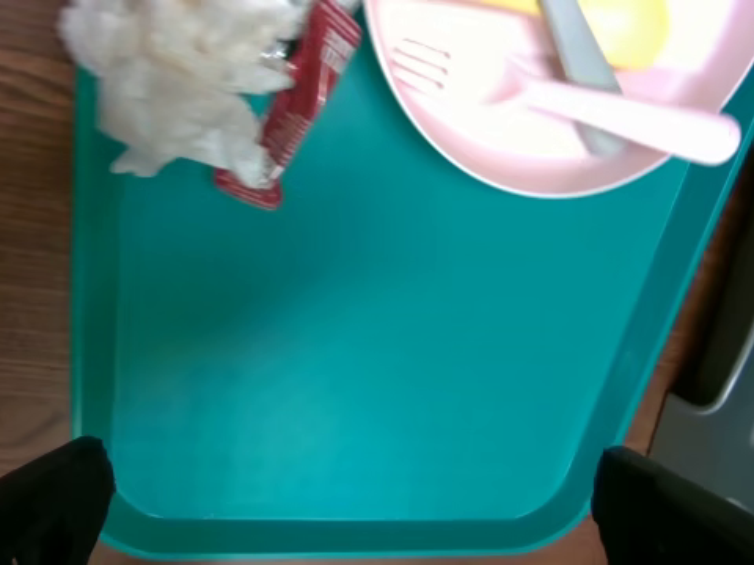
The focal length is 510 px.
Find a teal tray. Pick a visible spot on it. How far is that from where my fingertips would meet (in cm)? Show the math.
Where the fingertips would meet: pixel (348, 463), depth ≈ 9.5 cm
Teal tray: pixel (363, 355), depth ≈ 26.7 cm
Forward = object depth - fingertip depth = 26.7 - 9.5 = 17.2 cm
Right of the fingertips ≈ 0.6 cm
Down from the fingertips ≈ 0.4 cm
Distance = sqrt(forward^2 + right^2 + down^2) = sqrt(17.2^2 + 0.6^2 + 0.4^2) = 17.2 cm
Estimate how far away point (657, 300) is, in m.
0.282
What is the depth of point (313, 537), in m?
0.294
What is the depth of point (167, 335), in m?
0.243
